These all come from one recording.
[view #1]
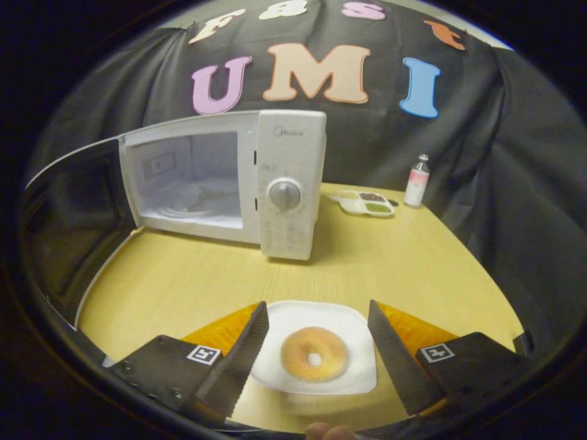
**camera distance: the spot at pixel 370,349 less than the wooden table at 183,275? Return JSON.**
{"result": true}

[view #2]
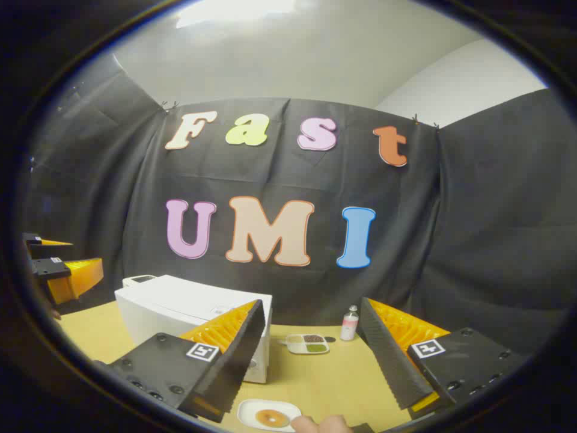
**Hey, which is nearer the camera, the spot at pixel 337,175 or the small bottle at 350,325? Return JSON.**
{"result": "small bottle at 350,325"}

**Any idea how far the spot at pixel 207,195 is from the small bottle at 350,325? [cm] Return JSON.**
{"result_cm": 90}

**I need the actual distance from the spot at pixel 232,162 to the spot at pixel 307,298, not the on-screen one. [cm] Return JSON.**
{"result_cm": 80}

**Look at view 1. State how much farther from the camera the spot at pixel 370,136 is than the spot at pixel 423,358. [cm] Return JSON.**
{"result_cm": 55}

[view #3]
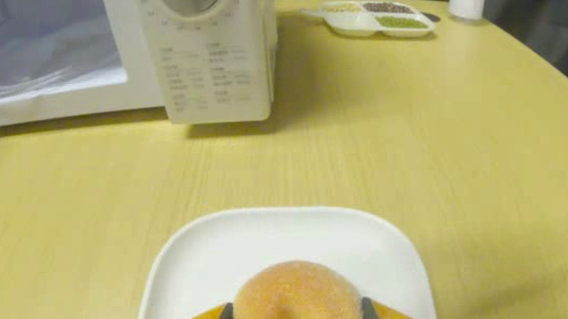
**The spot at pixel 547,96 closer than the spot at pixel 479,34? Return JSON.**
{"result": true}

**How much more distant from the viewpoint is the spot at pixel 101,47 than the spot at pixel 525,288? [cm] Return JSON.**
{"result_cm": 19}

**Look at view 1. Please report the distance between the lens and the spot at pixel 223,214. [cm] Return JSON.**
{"result_cm": 38}

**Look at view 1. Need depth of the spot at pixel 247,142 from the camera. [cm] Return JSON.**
{"result_cm": 26}

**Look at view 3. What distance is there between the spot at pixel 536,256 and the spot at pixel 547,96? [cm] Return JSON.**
{"result_cm": 26}

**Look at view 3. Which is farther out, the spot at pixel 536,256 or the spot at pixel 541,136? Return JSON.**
{"result": "spot at pixel 541,136"}

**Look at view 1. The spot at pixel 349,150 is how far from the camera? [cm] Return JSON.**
{"result_cm": 64}

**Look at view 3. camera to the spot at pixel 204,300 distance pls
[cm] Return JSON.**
{"result_cm": 16}

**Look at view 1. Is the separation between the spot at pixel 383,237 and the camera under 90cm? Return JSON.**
{"result": true}

